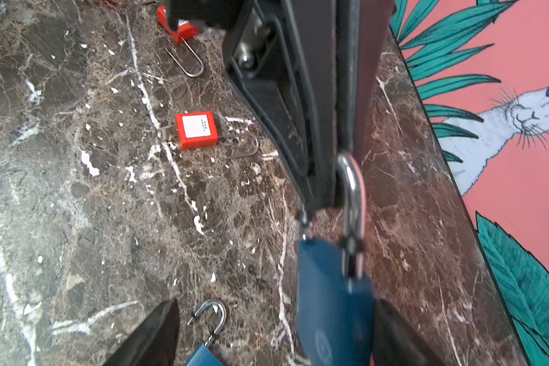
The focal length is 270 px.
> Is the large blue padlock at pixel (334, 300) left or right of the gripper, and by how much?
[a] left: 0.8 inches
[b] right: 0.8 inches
[b] right: 0.8 inches
